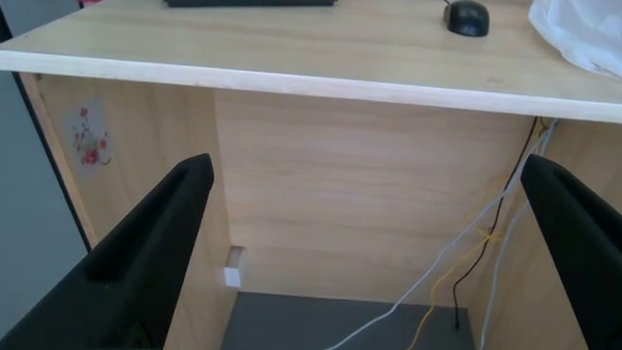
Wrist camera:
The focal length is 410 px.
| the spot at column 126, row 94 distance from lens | 56.1 cm |
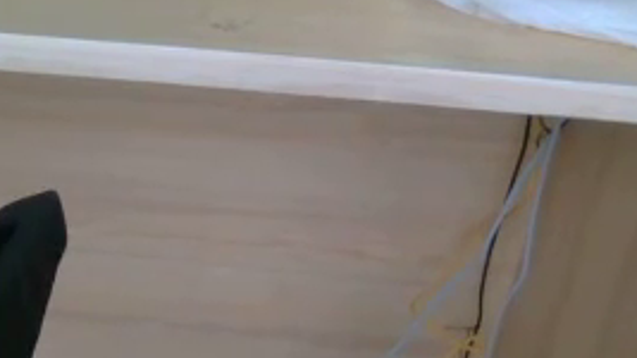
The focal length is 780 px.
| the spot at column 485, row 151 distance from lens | 90.3 cm |
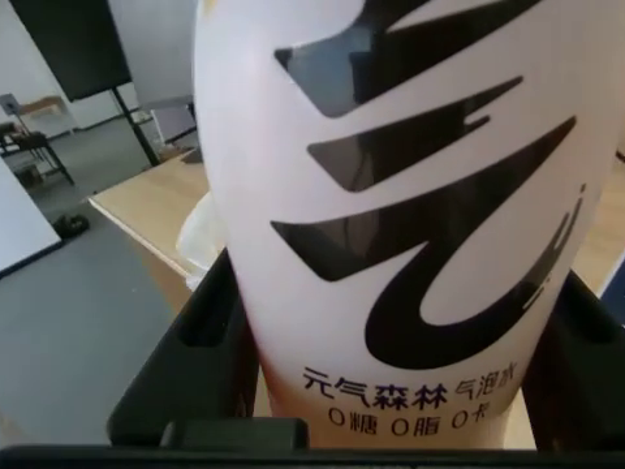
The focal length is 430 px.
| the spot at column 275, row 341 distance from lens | 7.9 cm |
